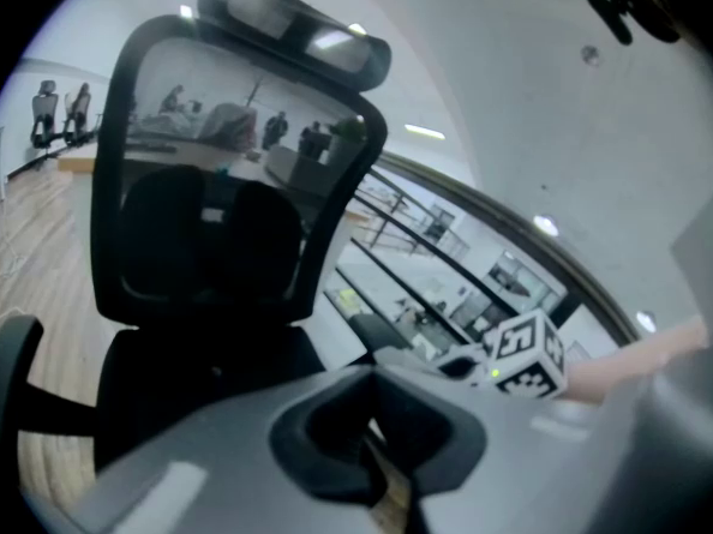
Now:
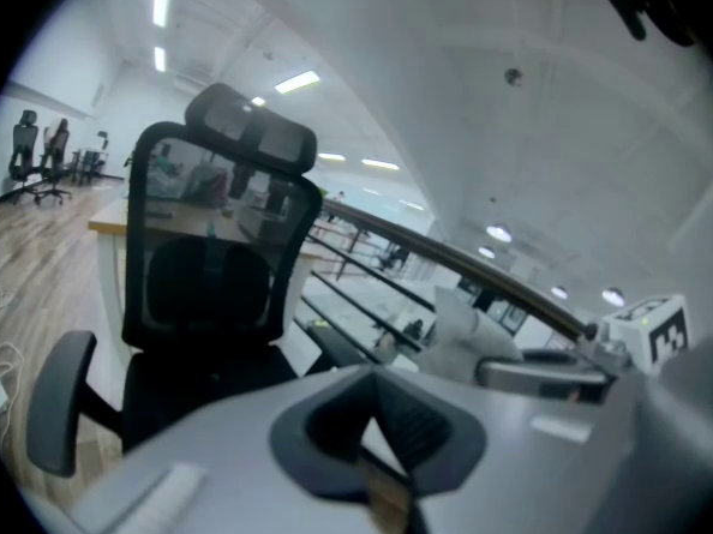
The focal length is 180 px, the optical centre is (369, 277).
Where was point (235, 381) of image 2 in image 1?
[245, 375]
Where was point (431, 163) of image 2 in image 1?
[485, 135]
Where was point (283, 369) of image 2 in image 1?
[308, 356]
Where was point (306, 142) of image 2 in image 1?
[375, 51]
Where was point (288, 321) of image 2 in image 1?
[318, 295]
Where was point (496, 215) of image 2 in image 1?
[544, 205]
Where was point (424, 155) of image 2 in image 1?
[479, 124]
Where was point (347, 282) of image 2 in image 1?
[378, 253]
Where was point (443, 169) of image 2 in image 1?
[497, 144]
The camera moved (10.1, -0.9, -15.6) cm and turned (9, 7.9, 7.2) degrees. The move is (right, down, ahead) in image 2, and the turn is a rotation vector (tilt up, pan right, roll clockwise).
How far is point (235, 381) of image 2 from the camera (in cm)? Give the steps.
Match in image 1: (245, 375)
Lens distortion: too large to triangulate
Depth by eye ≈ 37.8 cm
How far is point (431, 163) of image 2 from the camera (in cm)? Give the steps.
Match in image 1: (485, 135)
Lens distortion: too large to triangulate
Depth by eye ≈ 251.2 cm
